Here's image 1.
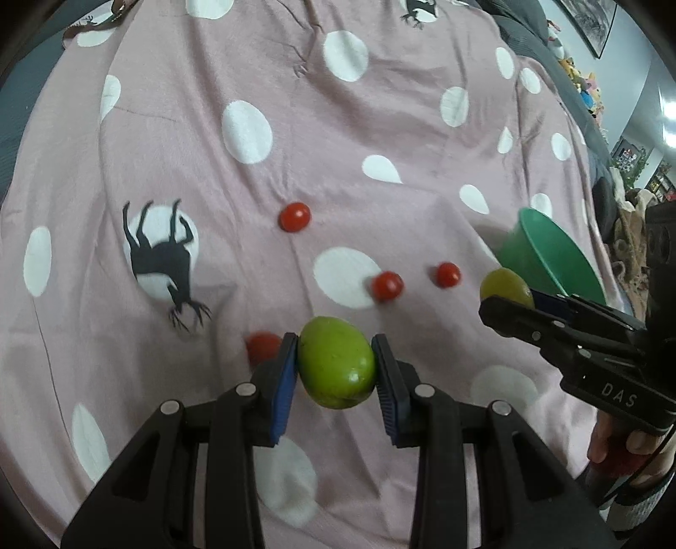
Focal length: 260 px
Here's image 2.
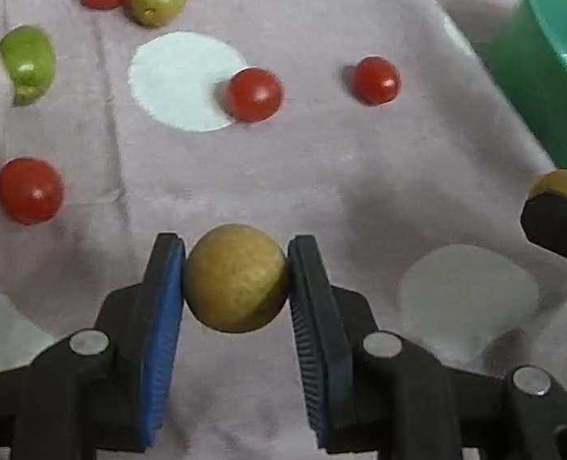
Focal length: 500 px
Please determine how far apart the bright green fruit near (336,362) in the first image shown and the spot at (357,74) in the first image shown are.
I'd say 0.325 m.
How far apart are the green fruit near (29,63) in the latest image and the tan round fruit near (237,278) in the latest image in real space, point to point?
They're about 0.167 m apart.
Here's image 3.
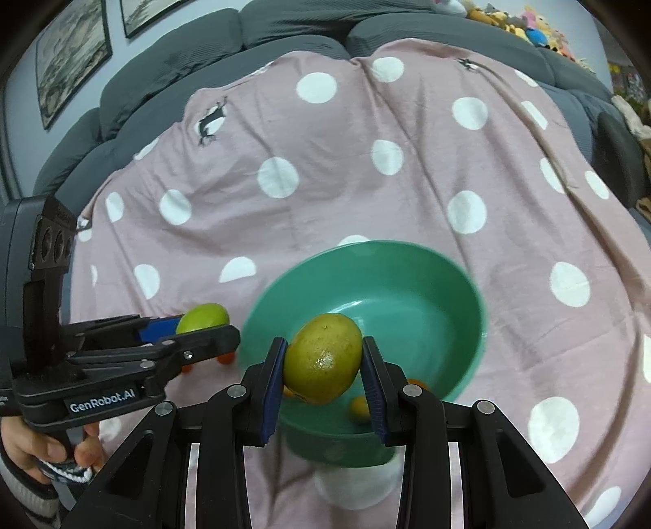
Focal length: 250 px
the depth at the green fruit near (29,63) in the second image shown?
Maybe 0.202 m.
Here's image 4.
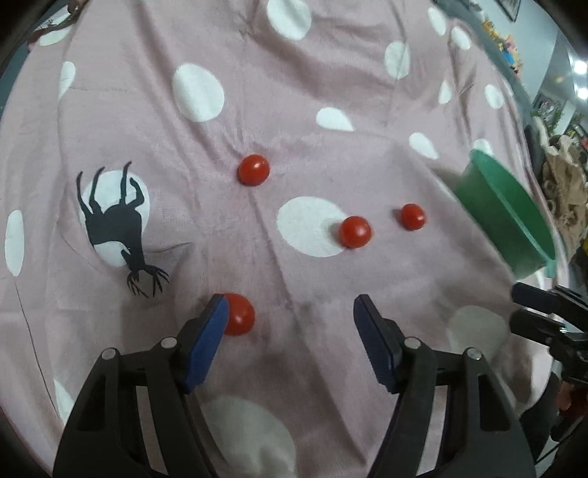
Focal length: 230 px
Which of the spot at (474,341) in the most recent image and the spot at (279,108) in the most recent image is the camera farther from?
My answer is the spot at (279,108) in the most recent image.
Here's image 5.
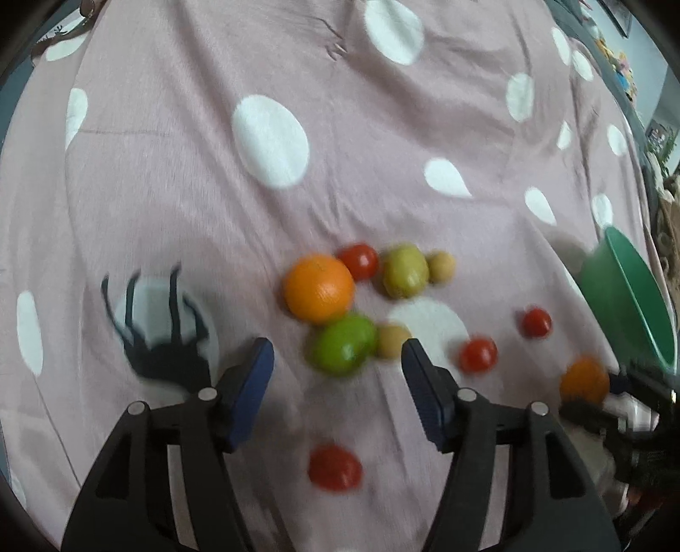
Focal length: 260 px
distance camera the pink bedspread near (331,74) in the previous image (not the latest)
Estimated at 0.249 m.
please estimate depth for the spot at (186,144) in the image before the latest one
It's about 0.191 m away.
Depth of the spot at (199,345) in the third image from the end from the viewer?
Close to 0.123 m.
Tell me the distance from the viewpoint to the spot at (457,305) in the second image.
0.209 m.
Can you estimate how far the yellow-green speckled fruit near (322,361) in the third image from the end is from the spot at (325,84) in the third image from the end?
About 0.436 m, straight-line.
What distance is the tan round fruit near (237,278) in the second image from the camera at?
Roughly 0.110 m.
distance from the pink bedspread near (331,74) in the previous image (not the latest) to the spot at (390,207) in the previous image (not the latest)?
Roughly 0.204 m in a straight line.
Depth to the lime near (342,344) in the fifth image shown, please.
About 0.139 m.
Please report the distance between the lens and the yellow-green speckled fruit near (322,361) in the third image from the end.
That's 0.096 m.
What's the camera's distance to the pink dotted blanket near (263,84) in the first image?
Close to 0.223 m.
